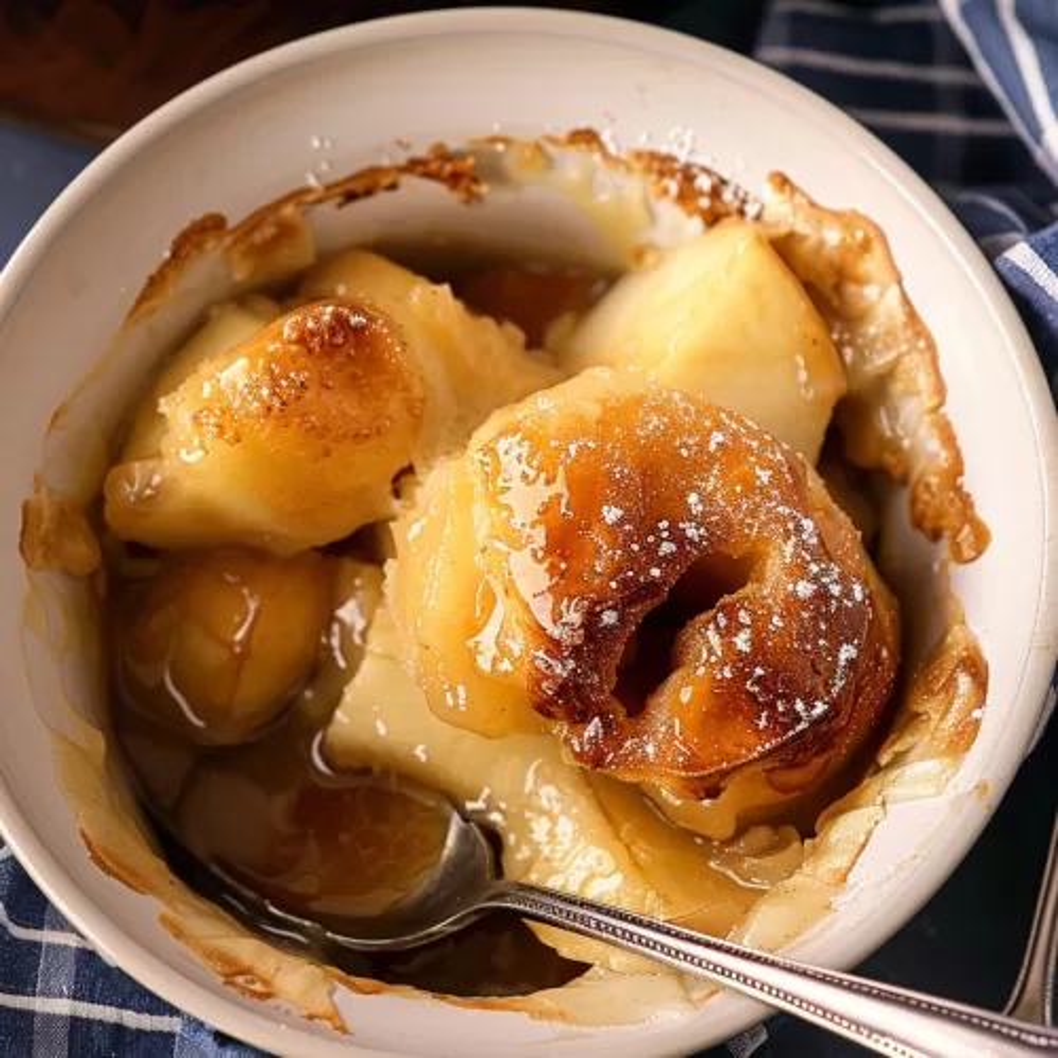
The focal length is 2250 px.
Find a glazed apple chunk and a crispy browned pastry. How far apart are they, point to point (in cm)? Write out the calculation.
Glazed apple chunk: at (722, 333), depth ≈ 33.2 cm
Crispy browned pastry: at (646, 591), depth ≈ 30.5 cm
Difference across the image ≈ 3.9 cm
Depth difference = 33.2 − 30.5 = 2.7 cm
Total distance = √(difference across the image² + depth difference²) = √(3.9² + 2.7²) = 4.7 cm
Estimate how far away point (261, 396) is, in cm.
31.5
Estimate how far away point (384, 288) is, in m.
0.341
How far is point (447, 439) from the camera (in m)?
0.332
